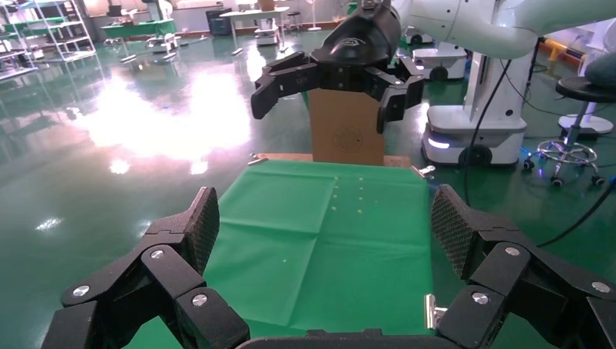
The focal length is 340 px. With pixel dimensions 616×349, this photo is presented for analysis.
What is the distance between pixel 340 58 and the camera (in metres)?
0.311

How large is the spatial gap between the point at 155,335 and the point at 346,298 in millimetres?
346

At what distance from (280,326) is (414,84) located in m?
0.483

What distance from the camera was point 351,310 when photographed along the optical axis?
2.026 ft

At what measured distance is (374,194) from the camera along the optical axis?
0.948 meters

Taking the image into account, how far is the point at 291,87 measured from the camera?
314mm

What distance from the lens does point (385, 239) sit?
0.792 metres

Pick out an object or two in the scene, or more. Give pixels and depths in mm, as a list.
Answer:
- small brown cardboard box (348, 133): 1800 mm

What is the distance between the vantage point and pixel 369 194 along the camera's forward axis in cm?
94.7

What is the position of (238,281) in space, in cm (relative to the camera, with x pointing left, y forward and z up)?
(14.1, 67.0, -21.7)

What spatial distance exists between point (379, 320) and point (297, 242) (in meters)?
0.255

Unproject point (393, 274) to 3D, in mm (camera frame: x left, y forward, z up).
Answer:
(-180, 703, -210)

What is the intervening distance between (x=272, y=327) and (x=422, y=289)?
30.8cm

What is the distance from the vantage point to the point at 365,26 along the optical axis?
0.331 meters

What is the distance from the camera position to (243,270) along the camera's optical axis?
69.7cm
